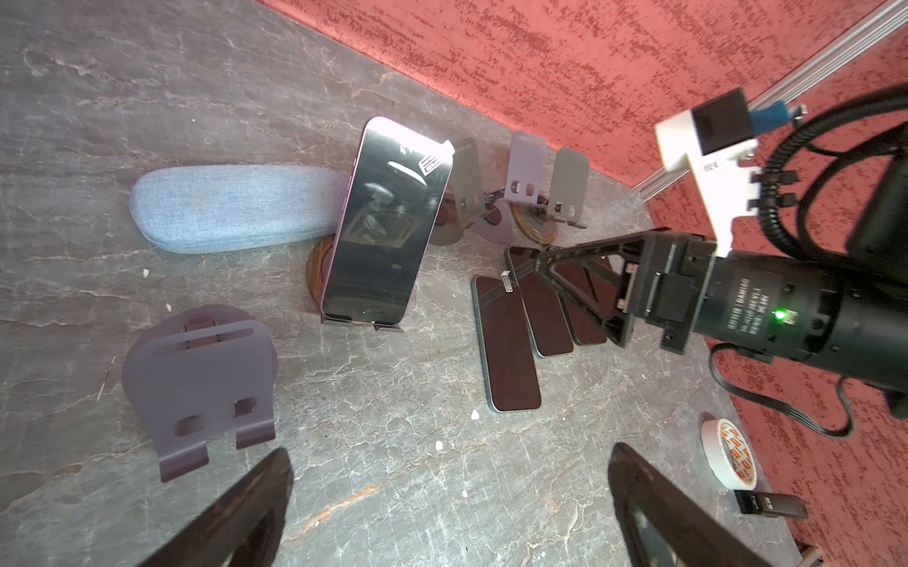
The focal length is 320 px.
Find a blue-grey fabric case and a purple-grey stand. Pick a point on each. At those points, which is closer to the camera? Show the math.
Blue-grey fabric case: pixel (200, 209), depth ≈ 23.7 cm
Purple-grey stand: pixel (200, 369), depth ≈ 17.0 cm
Comparison: 17.0 < 23.7
Closer to the camera: purple-grey stand
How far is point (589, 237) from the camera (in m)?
0.59
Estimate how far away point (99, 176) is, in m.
0.24
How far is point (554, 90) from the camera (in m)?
0.58
